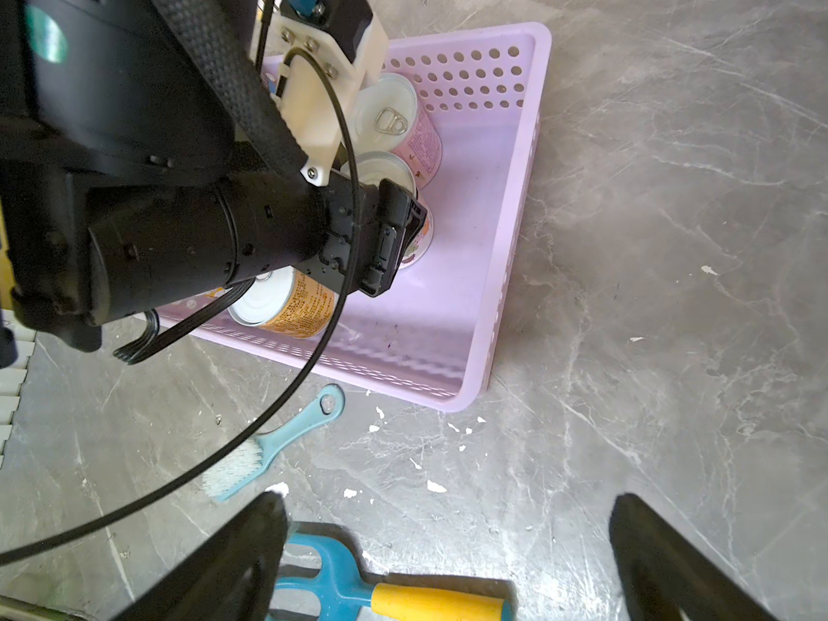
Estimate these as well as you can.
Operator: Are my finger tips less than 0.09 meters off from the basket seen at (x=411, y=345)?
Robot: No
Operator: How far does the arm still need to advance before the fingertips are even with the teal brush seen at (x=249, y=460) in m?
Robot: 0.170 meters
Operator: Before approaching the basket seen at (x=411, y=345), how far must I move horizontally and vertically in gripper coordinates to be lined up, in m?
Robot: Left: 0.026 meters and down: 0.076 meters
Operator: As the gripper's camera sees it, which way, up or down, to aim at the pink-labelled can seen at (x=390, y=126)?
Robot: Up
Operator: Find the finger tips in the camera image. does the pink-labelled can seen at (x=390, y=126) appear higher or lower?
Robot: Higher
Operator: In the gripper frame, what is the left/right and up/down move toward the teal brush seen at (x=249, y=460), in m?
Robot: Left: 0.179 meters and down: 0.173 meters
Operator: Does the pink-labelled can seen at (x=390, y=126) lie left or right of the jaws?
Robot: Left
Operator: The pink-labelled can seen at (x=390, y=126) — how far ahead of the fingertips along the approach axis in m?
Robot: 0.267 meters
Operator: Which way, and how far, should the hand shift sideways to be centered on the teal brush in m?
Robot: Left: 0.179 meters
